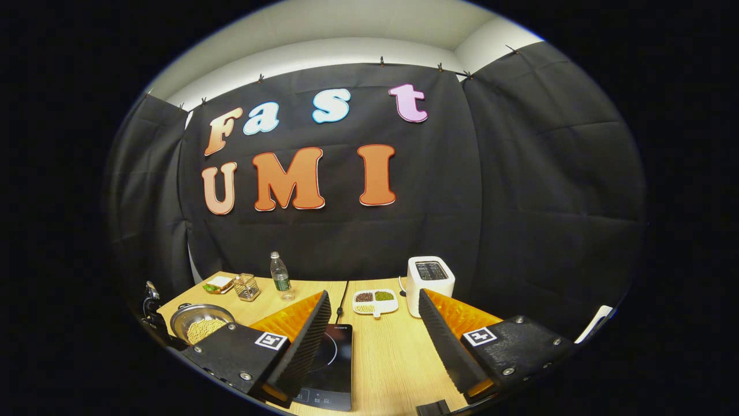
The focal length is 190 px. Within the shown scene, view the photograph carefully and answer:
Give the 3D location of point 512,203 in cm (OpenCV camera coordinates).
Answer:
(63.1, -4.5, 64.8)

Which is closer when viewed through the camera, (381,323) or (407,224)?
(381,323)

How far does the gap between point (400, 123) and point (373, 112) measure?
13.8 centimetres

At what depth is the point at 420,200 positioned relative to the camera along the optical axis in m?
0.78

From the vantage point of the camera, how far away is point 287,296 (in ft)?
1.87

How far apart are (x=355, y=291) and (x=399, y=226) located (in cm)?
35.6

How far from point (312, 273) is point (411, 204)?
0.57 meters

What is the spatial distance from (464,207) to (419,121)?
0.51 meters

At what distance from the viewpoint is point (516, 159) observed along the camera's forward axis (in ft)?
1.98

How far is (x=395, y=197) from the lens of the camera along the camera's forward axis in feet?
2.54

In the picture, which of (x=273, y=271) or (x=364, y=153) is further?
(x=364, y=153)

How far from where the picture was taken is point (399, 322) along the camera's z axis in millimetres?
442

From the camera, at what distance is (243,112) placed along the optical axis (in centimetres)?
70.0

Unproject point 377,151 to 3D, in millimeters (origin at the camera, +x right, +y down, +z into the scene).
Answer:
(31, -295, 753)

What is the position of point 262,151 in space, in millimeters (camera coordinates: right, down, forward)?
(-516, -331, 736)

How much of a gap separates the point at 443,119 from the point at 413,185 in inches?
16.66

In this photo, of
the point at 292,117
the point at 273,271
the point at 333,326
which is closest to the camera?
the point at 333,326

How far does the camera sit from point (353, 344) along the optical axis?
1.180 feet

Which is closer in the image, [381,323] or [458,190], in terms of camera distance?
[381,323]

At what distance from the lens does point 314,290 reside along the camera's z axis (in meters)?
0.65

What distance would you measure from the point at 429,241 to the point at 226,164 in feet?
3.63

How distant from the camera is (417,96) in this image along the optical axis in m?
0.74

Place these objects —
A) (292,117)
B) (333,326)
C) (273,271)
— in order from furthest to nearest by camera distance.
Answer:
(292,117), (273,271), (333,326)
